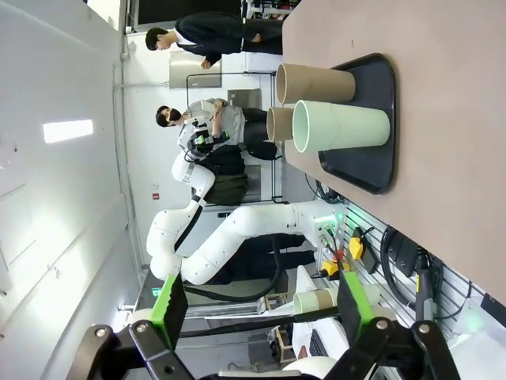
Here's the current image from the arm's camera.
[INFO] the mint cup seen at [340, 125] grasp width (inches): 2.9
